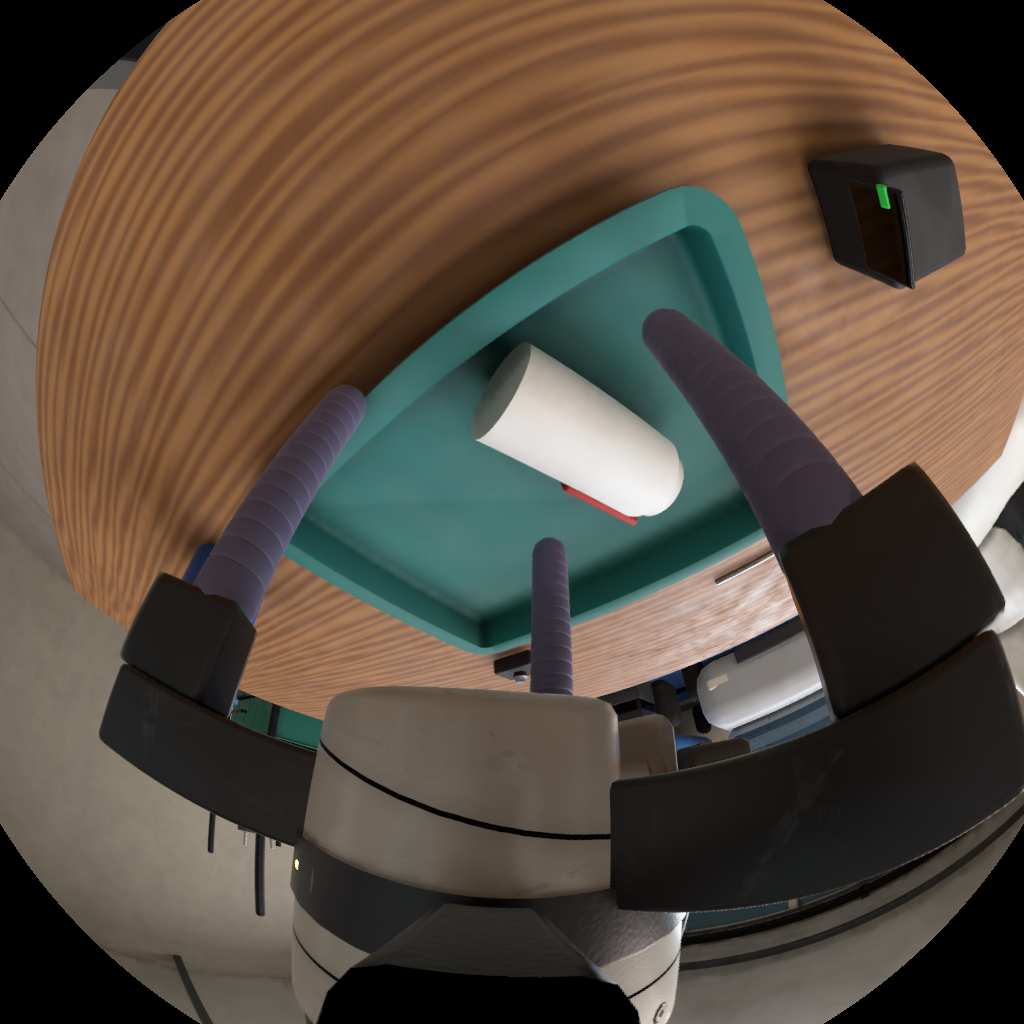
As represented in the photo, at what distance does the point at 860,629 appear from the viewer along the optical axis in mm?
24

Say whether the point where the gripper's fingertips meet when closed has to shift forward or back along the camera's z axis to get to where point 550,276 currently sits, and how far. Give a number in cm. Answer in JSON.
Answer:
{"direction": "back", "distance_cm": 3.6}

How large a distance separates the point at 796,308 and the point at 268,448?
30.2 cm

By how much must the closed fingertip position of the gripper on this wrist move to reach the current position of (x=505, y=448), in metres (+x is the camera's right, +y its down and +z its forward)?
(-0.004, 0.007, -0.002)

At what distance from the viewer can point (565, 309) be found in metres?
0.134

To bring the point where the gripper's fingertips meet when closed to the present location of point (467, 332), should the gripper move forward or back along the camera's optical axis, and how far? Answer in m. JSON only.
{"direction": "back", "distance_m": 0.023}

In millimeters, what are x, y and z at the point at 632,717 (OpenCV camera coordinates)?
(812, 1385, 2073)

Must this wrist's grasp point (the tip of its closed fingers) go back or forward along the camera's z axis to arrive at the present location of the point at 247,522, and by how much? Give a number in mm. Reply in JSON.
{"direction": "back", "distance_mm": 68}

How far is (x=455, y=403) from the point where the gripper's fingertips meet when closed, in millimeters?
44

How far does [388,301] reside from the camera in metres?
0.128

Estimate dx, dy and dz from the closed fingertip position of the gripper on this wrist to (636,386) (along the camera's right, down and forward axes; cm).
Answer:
(5.8, -3.0, 2.4)

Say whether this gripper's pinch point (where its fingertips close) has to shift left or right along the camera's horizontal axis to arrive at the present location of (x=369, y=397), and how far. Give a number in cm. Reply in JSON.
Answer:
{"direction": "left", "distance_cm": 5.8}

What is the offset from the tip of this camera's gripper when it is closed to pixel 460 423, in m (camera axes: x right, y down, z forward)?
(-0.027, -0.012, 0.034)

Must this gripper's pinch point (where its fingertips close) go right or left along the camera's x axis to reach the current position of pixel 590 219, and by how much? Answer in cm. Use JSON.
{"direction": "right", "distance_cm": 2.9}

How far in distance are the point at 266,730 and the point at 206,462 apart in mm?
1494

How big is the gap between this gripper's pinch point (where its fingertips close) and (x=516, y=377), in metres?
0.022

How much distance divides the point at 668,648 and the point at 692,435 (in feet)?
1.113

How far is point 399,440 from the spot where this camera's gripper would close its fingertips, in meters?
0.071

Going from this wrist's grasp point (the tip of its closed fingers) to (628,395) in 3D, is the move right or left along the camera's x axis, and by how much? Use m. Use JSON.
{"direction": "right", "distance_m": 0.055}

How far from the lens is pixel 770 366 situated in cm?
12.4
